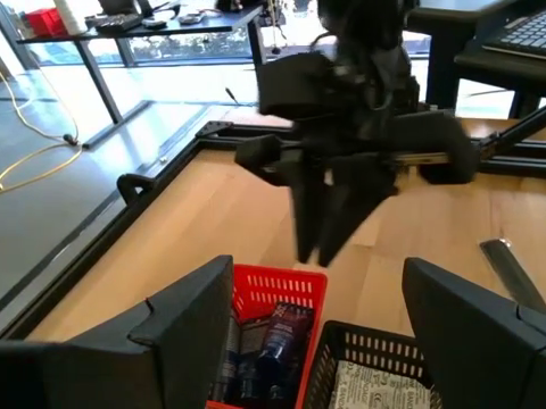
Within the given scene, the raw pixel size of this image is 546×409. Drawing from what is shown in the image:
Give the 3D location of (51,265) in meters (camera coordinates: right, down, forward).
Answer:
(-1.120, 0.309, 1.880)

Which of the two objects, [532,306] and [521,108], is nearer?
[532,306]

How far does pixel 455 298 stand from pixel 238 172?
2.014ft

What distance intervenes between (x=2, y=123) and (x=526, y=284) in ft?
14.000

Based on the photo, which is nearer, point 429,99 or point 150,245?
point 150,245

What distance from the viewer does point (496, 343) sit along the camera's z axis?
0.064 m

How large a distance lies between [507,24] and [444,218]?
22.32 inches

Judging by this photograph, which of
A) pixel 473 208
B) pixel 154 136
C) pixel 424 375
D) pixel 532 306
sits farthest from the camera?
pixel 154 136

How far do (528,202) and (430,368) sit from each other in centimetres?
52.1

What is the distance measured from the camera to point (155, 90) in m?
3.467

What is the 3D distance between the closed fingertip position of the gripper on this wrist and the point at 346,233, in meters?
0.155

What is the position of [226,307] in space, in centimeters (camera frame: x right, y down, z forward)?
(-1.2, 2.7, 9.7)

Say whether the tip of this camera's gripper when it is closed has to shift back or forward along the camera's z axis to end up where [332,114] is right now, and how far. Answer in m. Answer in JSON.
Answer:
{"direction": "forward", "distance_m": 0.151}

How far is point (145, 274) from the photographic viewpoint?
0.515m

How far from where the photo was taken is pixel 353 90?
243 mm

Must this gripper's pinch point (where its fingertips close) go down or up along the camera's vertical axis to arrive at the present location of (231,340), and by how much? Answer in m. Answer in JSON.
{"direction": "down", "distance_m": 0.122}

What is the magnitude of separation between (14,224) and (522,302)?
2579 mm

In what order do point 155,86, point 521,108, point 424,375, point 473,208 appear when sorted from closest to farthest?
point 424,375, point 473,208, point 521,108, point 155,86

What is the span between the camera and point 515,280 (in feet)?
1.348

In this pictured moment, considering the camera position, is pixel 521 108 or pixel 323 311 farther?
pixel 521 108

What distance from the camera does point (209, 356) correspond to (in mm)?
85

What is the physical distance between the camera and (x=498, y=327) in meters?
0.064

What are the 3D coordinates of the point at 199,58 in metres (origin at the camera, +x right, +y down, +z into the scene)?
(-0.685, -1.369, 3.474)

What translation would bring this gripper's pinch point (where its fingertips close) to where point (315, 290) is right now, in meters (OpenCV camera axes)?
(0.033, 0.073, 0.290)

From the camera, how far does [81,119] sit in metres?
3.258

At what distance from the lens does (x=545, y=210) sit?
482 millimetres

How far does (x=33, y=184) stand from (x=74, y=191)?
38.9 centimetres
